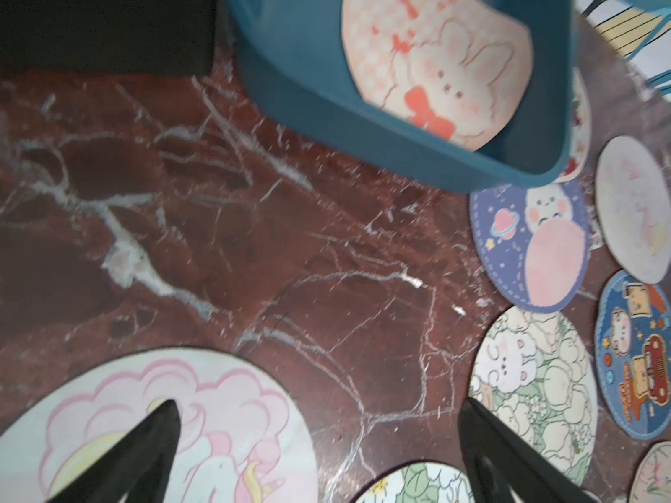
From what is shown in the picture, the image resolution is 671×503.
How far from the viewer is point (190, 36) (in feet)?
0.46

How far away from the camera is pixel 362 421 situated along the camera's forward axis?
8.02 inches

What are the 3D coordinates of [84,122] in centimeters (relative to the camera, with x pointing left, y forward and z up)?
(14.2, 15.0, 6.9)

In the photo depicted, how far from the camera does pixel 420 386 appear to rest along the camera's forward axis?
0.743ft

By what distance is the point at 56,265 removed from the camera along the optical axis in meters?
0.14

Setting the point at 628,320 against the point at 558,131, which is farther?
the point at 628,320

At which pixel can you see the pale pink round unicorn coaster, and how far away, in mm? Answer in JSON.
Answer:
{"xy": [243, 414], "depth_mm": 169}

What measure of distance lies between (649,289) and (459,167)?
0.39m

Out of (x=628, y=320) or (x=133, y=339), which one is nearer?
(x=133, y=339)

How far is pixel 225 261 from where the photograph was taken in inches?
6.90

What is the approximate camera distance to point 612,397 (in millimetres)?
328

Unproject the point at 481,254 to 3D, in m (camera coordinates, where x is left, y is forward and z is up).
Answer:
(-0.132, 0.266, -0.002)

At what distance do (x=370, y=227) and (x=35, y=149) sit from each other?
0.21m

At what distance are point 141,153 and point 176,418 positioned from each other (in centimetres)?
14.3

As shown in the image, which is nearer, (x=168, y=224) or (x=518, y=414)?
(x=168, y=224)

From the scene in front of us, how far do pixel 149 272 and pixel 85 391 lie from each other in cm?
6.4

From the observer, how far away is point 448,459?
231 mm

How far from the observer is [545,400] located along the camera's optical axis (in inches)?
11.15
